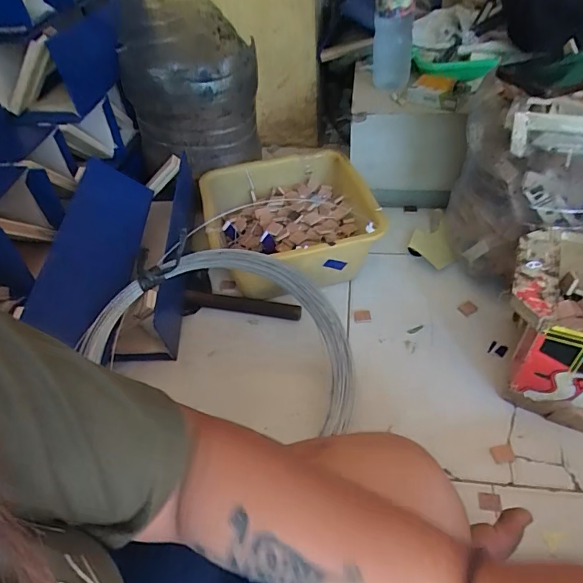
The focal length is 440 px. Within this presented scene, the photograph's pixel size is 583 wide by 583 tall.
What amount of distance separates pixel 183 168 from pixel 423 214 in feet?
1.53

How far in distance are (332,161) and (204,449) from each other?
623mm

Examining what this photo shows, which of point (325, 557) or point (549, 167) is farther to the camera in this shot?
point (549, 167)

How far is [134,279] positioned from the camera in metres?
0.59

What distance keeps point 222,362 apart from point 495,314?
0.43 meters

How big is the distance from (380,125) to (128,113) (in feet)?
1.66

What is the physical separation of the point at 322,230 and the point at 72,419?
0.54 m

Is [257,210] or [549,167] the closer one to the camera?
[549,167]

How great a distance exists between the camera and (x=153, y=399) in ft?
0.92

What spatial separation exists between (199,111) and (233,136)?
7.7 cm

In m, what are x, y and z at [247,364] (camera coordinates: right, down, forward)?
(-0.071, 0.117, 0.700)

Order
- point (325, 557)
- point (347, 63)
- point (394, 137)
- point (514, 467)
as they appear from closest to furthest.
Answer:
point (325, 557) < point (514, 467) < point (394, 137) < point (347, 63)

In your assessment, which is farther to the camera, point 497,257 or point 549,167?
point 497,257

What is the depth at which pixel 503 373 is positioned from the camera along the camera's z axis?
2.015 ft

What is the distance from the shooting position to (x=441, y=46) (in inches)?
33.16

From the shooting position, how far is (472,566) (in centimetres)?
23.8

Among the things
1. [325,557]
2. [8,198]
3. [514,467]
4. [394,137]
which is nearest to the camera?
[325,557]

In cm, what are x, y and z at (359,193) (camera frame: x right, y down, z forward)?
(11.8, -17.0, 75.7)

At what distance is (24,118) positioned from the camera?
2.295ft

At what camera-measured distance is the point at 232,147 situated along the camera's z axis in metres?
0.77

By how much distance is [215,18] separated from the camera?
759 mm

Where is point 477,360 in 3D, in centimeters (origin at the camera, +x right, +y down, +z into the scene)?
(26.9, 9.9, 63.1)

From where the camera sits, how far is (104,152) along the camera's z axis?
2.700 ft
